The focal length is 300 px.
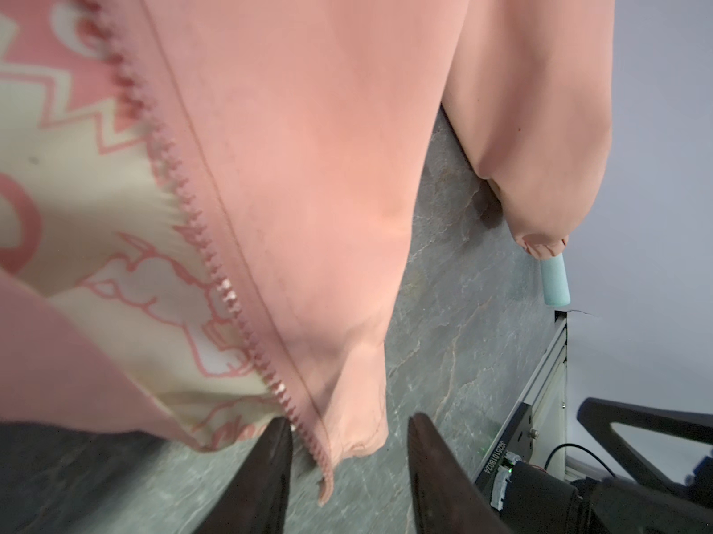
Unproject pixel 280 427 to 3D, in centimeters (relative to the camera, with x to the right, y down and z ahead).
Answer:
(-1.9, 3.8, 7.6)

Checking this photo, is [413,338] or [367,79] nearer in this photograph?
[367,79]

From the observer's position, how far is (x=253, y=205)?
74 mm

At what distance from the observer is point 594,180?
19.2cm

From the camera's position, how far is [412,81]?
99 millimetres

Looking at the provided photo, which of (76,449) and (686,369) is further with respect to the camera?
(686,369)

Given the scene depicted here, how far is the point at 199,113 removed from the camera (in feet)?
0.197

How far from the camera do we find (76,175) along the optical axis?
59 millimetres

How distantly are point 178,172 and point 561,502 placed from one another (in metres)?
0.366

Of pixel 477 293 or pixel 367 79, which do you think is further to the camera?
pixel 477 293

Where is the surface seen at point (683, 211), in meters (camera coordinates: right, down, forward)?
(0.405, -0.065, 0.389)

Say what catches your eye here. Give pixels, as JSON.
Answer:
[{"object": "teeth", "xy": [208, 240]}]

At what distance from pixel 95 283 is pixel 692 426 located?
9.85 inches

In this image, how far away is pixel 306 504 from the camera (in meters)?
0.143

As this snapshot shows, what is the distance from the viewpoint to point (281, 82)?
0.241ft

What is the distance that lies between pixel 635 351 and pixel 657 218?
193mm

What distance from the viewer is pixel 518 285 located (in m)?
0.337
